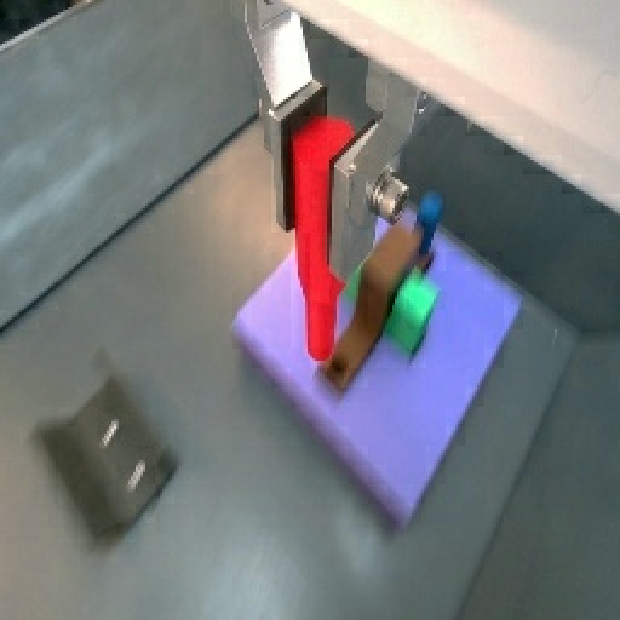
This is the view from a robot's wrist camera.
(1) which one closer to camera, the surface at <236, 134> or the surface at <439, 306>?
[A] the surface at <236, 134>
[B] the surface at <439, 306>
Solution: B
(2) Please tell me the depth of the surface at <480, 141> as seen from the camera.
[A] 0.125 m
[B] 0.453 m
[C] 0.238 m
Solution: B
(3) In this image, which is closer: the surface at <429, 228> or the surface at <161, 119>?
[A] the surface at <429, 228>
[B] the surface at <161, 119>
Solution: A
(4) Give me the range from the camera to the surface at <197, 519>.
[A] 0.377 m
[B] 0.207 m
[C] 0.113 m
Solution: A
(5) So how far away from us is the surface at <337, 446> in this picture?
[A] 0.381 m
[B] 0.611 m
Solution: A
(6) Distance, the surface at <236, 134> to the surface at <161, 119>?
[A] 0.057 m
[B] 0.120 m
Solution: B
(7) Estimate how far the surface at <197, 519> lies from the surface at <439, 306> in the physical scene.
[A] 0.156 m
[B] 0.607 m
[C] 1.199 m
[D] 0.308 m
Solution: D
